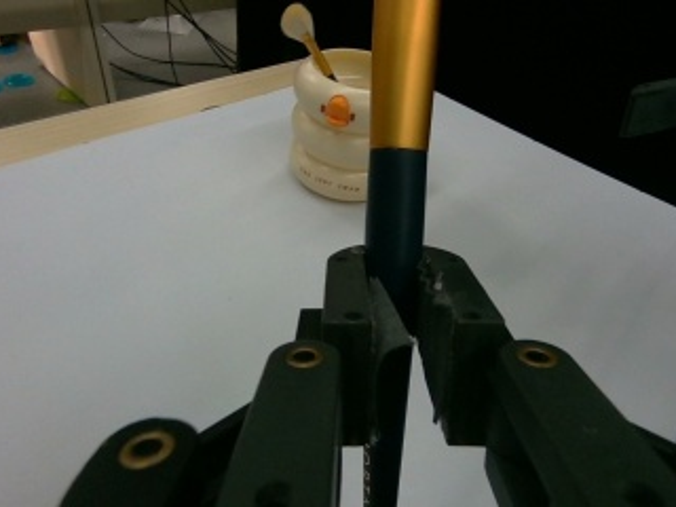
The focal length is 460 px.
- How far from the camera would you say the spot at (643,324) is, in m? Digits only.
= 0.334
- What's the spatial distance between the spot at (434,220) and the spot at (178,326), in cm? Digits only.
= 22.3
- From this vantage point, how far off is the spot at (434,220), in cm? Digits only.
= 39.3
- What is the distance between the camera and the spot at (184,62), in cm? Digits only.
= 203.8
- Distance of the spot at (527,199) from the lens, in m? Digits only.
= 0.438
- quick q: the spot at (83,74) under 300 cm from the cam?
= yes
